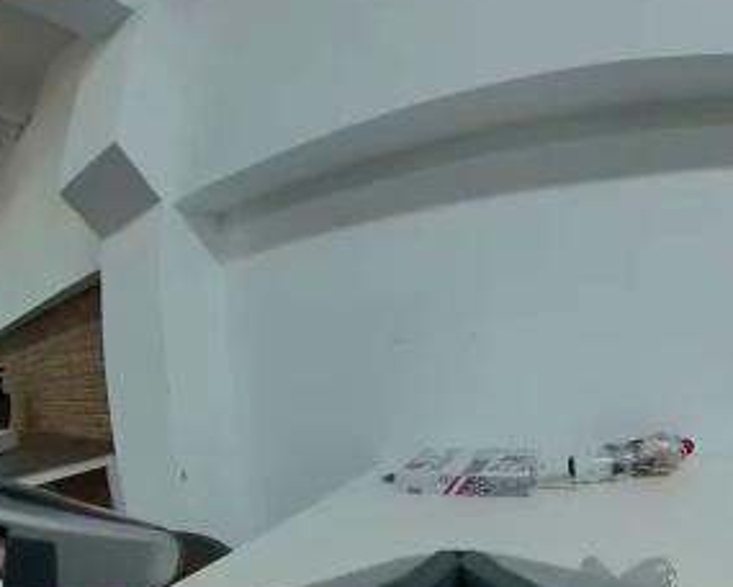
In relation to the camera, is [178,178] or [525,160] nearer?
[525,160]

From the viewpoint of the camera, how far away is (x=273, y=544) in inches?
19.67

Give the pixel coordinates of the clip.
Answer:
(641, 572)

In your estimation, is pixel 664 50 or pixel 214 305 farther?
pixel 214 305

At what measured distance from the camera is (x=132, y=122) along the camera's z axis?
3.351 ft

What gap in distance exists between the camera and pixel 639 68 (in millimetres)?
543

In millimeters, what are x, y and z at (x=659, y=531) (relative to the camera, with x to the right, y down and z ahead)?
(361, 294, 336)

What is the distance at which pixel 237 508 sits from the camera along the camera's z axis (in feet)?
3.46

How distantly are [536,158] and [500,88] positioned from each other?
0.17 meters

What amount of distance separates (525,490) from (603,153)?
66.8 centimetres

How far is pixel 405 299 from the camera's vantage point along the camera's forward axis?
0.88 m

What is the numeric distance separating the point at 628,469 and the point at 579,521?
0.590ft

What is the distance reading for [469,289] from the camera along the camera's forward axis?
80.0cm

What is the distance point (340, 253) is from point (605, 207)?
0.61 metres

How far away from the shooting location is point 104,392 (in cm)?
164.8

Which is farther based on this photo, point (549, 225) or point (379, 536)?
point (549, 225)

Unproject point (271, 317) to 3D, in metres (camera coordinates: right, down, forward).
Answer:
(-0.261, 0.063, 1.081)

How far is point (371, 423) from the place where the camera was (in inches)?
35.21
